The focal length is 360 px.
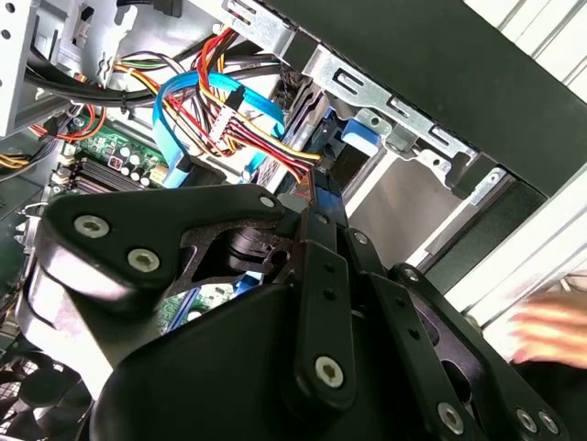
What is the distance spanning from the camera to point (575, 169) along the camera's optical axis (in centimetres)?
15.2

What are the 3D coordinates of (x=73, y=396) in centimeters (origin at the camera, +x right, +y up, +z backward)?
(-20.6, -16.7, -33.8)

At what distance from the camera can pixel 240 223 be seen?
4.09 inches

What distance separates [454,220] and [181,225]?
0.444 ft

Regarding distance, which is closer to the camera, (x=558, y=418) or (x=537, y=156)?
(x=558, y=418)

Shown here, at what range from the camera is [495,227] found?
0.548ft

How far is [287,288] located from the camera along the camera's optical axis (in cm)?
9.1

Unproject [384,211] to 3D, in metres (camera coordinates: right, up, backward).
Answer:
(0.072, 0.005, -0.282)

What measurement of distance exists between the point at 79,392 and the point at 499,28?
1.601 ft

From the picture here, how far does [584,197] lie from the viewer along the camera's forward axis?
35.6 centimetres

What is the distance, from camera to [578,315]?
362 mm

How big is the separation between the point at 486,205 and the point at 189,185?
131 mm

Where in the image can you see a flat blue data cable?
(163,127)

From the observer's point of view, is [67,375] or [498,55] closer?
[498,55]

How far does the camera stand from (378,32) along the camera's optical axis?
0.127 metres

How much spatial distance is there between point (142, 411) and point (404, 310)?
6.4 cm

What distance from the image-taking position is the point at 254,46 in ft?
0.737
